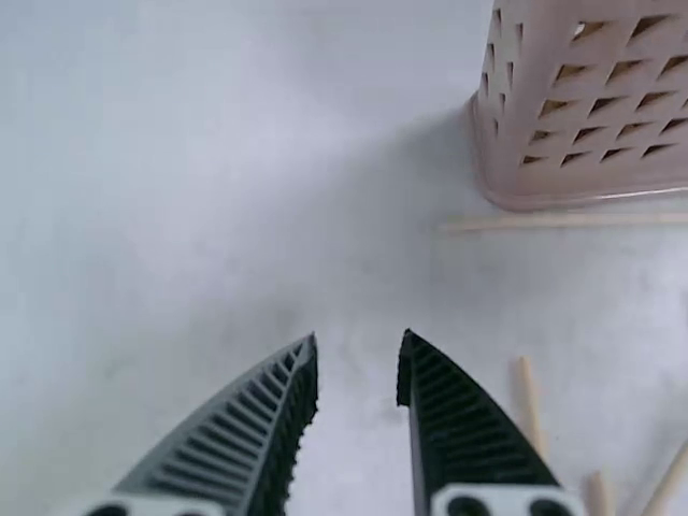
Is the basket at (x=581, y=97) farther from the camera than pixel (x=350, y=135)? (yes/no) no
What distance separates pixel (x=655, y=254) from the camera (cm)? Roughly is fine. I'd estimate 20 centimeters.
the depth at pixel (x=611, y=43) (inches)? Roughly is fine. Estimated at 5 inches.
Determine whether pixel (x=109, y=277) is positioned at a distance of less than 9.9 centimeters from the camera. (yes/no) no
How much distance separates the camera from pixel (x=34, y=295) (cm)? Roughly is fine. I'd say 22 centimeters.
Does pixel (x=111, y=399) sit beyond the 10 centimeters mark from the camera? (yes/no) yes
